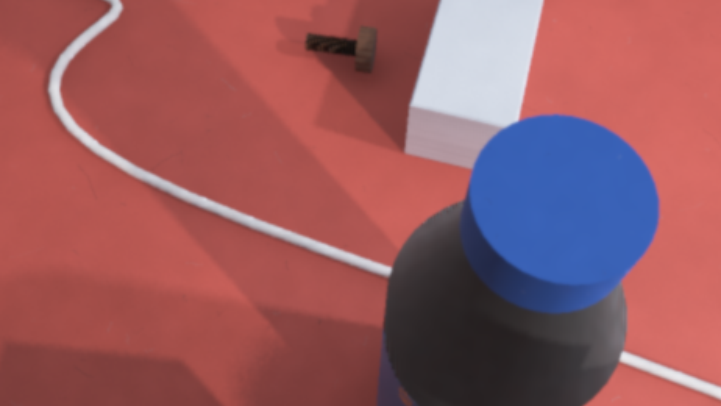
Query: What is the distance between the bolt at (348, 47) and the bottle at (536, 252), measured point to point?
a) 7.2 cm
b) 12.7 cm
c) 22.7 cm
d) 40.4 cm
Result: c
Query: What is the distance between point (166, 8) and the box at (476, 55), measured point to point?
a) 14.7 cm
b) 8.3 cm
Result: a
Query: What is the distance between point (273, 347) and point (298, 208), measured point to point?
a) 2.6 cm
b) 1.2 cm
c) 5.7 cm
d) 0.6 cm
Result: c
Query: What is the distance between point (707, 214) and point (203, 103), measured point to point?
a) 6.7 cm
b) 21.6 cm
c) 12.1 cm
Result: b
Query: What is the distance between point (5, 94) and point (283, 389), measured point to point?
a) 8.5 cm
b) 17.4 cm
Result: b
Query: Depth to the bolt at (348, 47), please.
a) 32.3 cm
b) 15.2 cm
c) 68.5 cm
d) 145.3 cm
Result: a
